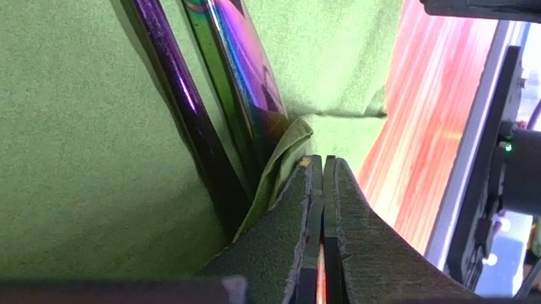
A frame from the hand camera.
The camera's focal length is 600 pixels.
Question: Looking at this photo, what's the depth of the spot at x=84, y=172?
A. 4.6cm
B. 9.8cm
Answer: B. 9.8cm

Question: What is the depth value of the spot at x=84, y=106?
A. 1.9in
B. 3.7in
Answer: B. 3.7in

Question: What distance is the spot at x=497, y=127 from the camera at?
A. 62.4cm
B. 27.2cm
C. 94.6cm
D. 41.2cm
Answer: D. 41.2cm

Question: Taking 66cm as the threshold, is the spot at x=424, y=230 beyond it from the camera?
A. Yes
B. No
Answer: B. No

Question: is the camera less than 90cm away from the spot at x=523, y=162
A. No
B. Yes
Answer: B. Yes

